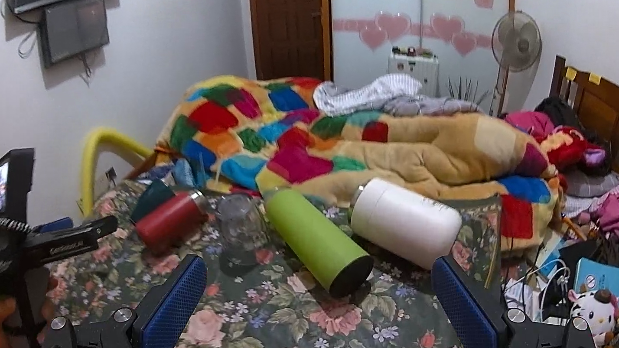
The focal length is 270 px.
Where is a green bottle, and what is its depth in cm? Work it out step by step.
Pixel: (316, 239)
Edge pixels: (298, 258), (332, 222)
Size in the image = sqrt((332 - 298)^2 + (258 - 222)^2) = 50 px
True size ≈ 6.2 cm
Distance = focal length * true size / size in the image = 270 * 6.2 / 50 = 33.5 cm
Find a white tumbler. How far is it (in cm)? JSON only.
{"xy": [405, 222], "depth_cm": 30.5}
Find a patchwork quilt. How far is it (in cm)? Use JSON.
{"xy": [333, 148], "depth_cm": 77.3}
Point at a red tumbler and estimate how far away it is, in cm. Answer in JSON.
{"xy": [171, 220], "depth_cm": 37.5}
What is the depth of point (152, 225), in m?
0.355
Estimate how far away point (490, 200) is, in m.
0.507
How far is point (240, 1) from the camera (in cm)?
235.4
